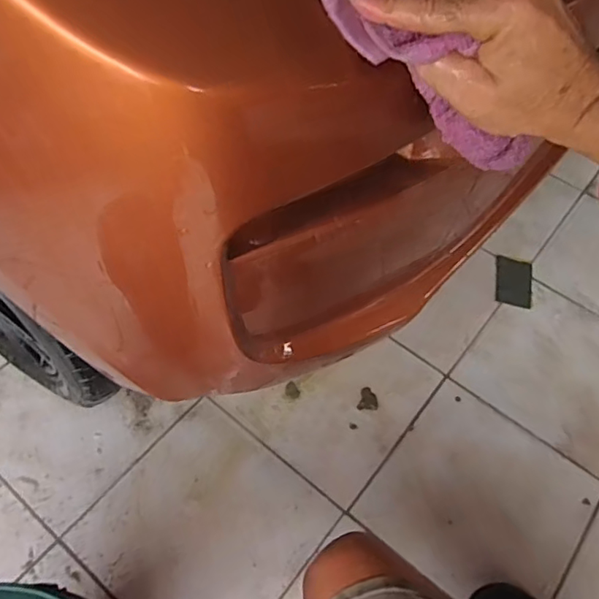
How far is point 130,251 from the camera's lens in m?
0.46

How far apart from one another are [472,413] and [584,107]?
2.340ft

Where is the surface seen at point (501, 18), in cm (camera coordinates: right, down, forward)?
(10.9, -15.2, 30.3)

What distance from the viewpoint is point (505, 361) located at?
3.294 ft

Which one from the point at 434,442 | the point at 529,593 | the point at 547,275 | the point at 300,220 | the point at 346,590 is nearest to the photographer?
the point at 300,220

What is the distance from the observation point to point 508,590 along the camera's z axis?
77.9 cm

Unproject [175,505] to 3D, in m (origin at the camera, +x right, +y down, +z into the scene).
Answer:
(-0.187, 0.310, 0.847)

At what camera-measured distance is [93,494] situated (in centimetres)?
85.0

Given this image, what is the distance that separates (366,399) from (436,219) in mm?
327

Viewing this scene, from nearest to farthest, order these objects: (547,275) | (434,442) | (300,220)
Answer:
1. (300,220)
2. (434,442)
3. (547,275)

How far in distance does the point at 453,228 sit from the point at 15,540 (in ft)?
2.70

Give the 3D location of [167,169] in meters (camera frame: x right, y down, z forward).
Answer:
(-0.092, -0.090, 0.389)

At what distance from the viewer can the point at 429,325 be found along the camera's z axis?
104.0 centimetres

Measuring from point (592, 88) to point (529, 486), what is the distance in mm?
743

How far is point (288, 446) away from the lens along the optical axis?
90.6cm

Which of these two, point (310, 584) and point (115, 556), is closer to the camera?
point (310, 584)

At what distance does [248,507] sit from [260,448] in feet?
0.30

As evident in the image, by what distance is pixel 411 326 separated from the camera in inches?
40.66

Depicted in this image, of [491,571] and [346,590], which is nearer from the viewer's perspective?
[346,590]

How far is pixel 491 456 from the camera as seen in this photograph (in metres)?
0.92

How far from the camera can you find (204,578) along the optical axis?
79.2 cm

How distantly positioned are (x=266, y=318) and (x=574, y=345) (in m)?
0.63

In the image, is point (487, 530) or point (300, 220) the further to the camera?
point (487, 530)
